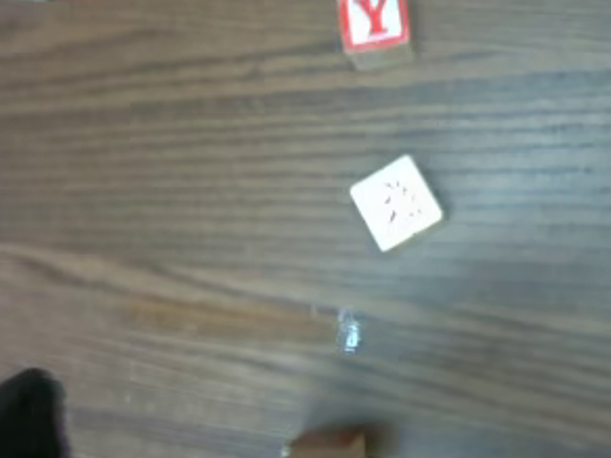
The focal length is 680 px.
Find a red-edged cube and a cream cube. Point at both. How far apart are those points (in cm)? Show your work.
Red-edged cube: pixel (372, 5), depth ≈ 30.4 cm
Cream cube: pixel (391, 196), depth ≈ 29.0 cm
Gap across the image ≈ 8.5 cm
Depth gap = 30.4 - 29.0 = 1.4 cm
Distance = √(gap across the image² + depth gap²) = √(8.5² + 1.4²) = 8.6 cm
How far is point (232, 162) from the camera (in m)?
0.34
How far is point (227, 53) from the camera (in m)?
0.34
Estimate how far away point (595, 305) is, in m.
0.30
